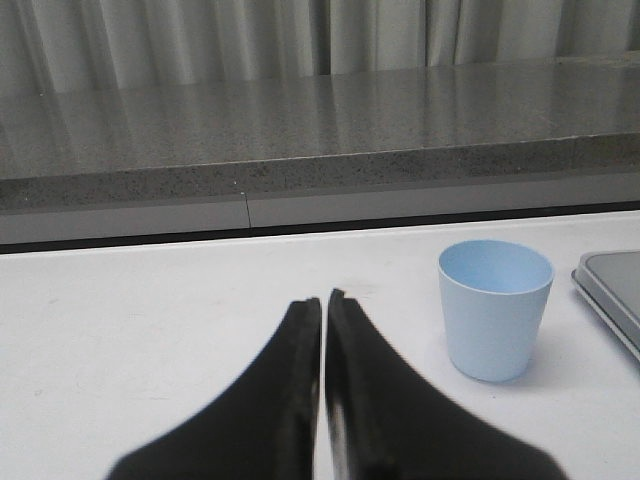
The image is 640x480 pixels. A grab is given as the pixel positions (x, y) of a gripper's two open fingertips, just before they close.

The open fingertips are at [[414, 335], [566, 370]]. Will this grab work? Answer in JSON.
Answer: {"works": false, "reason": "misses"}

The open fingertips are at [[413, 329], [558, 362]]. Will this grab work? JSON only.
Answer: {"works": false, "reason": "slips"}

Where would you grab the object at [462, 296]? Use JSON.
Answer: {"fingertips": [[427, 288], [560, 307]]}

